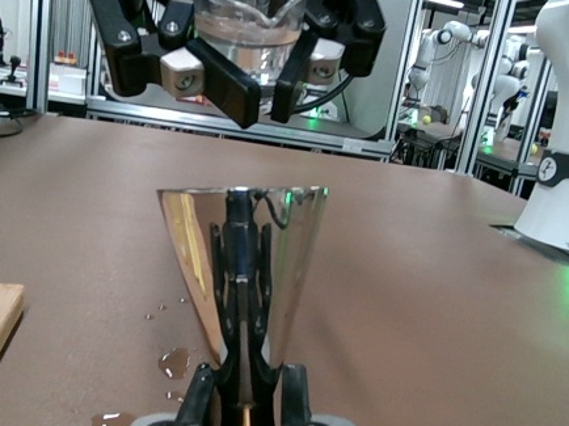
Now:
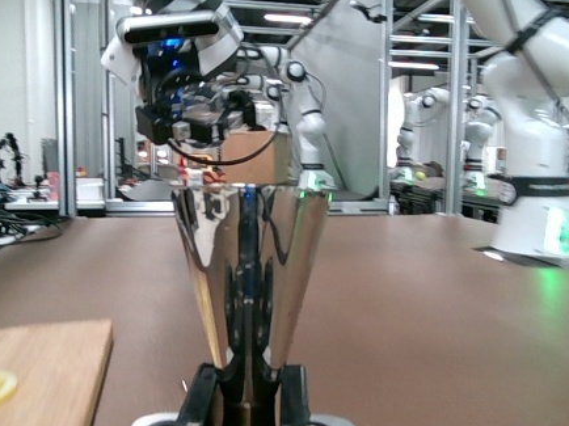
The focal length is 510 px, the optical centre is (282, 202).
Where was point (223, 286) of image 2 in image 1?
moved
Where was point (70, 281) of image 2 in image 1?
[5, 201]
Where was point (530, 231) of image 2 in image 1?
[566, 220]
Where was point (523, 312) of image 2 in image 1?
[562, 336]
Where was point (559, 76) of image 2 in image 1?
out of view
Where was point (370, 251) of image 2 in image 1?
[373, 209]
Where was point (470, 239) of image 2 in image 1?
[483, 209]
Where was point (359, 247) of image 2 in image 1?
[361, 201]
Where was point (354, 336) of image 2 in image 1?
[352, 349]
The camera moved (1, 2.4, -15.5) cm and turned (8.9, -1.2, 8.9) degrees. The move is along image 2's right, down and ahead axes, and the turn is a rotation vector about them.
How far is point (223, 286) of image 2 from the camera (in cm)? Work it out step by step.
Match in image 1: it moved, so can't triangulate
Estimated depth ~ 12.3 cm
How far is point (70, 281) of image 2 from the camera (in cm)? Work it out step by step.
Match in image 1: (5, 201)
Lens distortion: small
Without the rotation = (5, 201) rotated by (-8.9, 1.2, -8.9) degrees = (23, 323)
Parallax in x = 23 - 70 = -47 px
Pixels from centre = 23 - 282 = -259 px
Depth = (focal length * move right - pixels from centre * move ahead) / parallax = (510 * 1 - (-259) * (-15.5)) / (-47) = (510 - 4014.5) / (-47) = -3504.5 / (-47) = 74.6 cm
